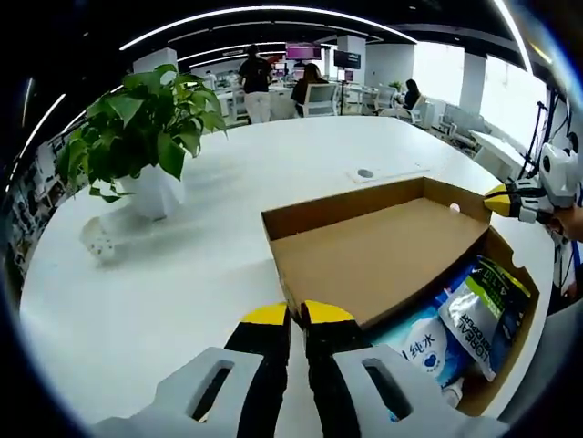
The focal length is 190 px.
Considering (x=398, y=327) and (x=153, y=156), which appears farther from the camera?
(x=153, y=156)

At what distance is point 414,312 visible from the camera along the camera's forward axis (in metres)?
0.16

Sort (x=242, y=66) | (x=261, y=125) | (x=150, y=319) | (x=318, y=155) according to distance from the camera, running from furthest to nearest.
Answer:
(x=242, y=66), (x=261, y=125), (x=318, y=155), (x=150, y=319)

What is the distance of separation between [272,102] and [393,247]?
291.3cm

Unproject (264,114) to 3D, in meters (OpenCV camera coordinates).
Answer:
(-0.470, -1.439, 2.401)

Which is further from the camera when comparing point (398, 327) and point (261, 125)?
point (261, 125)

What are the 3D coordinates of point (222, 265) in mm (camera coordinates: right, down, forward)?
(-110, 70, 261)

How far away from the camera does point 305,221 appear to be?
0.790 feet

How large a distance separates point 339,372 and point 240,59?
670.3cm

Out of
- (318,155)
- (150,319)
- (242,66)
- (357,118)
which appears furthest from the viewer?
(242,66)

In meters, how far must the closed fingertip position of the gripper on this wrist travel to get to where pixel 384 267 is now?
0.10

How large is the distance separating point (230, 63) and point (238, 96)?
149.05 inches

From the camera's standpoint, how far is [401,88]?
3273mm

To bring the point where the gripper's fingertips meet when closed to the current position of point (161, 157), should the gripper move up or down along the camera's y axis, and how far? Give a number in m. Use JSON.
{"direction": "up", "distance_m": 0.131}

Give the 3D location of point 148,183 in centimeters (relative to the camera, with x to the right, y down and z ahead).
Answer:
(-27.6, -6.2, 27.1)

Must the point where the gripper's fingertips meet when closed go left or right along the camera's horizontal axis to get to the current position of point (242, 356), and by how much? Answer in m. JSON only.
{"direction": "left", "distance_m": 0.019}

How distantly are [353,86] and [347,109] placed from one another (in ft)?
2.53

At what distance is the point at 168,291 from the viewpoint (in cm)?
22.1

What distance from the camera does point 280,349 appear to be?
0.07m

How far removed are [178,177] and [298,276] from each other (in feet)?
0.70

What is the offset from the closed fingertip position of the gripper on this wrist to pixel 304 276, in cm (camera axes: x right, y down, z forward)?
(0.9, 0.4, 5.1)

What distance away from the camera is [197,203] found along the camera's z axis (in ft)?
1.23

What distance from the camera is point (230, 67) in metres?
4.33

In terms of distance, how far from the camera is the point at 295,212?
23.3 cm

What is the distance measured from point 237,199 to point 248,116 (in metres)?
2.59

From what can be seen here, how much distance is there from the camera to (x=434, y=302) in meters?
0.16

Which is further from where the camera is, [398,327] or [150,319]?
[150,319]
